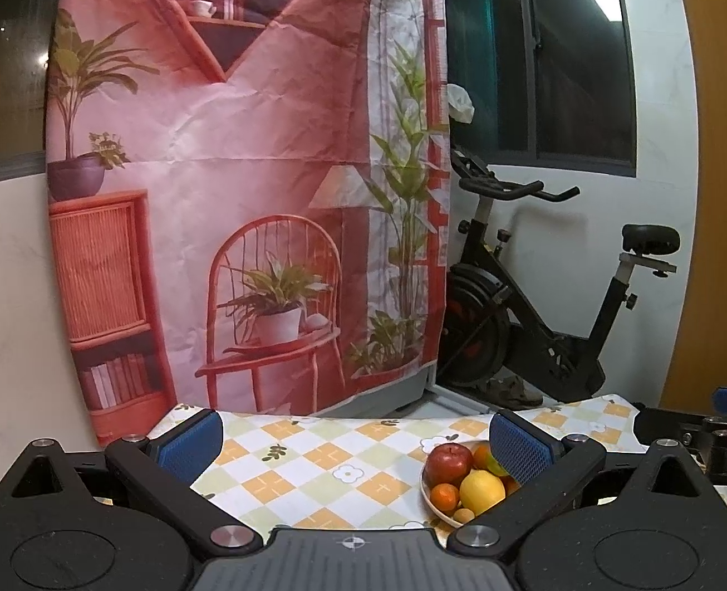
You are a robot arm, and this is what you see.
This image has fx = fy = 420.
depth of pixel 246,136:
35.4in
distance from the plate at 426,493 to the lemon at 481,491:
3.1in
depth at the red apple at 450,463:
19.0in
